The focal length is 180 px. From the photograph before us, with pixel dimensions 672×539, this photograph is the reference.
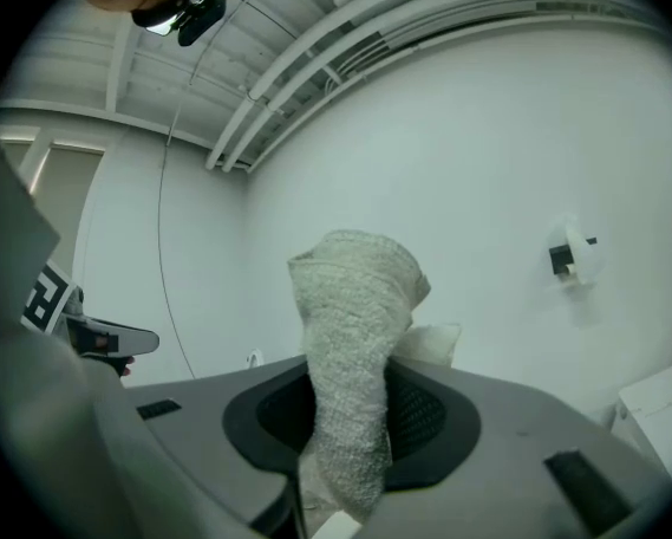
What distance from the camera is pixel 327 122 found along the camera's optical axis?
1176 mm

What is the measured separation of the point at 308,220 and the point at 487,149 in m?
1.15

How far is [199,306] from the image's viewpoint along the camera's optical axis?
144.7cm

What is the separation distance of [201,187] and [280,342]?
1799mm

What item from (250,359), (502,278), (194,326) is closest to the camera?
(502,278)

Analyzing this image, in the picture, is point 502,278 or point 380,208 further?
point 380,208

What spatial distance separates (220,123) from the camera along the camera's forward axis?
1.41m

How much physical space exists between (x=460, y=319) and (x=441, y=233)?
0.40 m

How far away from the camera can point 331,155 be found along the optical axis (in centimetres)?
113.9

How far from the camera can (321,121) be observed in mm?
1217

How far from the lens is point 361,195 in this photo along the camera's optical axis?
0.98 m

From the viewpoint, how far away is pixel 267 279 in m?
1.61

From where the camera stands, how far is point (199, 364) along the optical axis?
1316mm

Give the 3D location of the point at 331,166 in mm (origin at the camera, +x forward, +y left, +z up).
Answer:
(1135, 41, 718)

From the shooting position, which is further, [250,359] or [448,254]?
[250,359]

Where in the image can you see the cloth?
(354, 358)

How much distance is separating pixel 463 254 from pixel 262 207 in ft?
5.79

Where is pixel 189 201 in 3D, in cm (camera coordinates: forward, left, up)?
(148.4, 150.4, 67.7)
